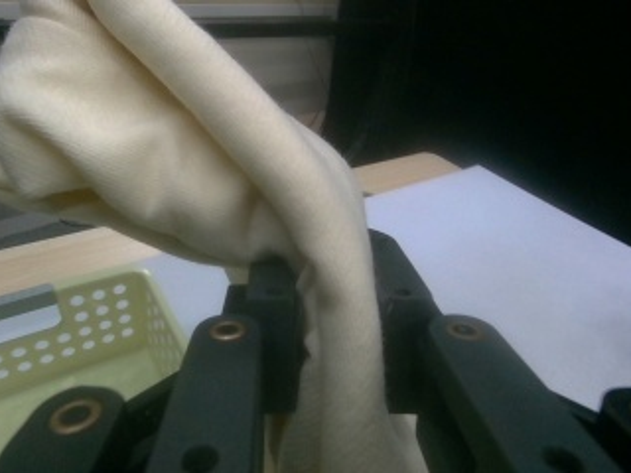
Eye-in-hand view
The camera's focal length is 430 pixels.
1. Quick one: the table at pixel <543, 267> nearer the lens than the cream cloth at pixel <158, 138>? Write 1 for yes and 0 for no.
0
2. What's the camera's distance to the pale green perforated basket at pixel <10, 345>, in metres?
0.280 m from the camera.
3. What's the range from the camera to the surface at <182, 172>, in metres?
It's roughly 0.088 m from the lens.
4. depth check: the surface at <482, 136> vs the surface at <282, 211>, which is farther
It would be the surface at <482, 136>.
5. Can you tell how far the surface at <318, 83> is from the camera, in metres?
Roughly 1.880 m from the viewpoint.
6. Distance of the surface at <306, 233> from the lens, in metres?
It's 0.083 m away.
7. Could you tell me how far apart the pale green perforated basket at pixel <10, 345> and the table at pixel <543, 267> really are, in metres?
The distance is about 0.565 m.
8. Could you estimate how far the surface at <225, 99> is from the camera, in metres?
About 0.080 m from the camera.
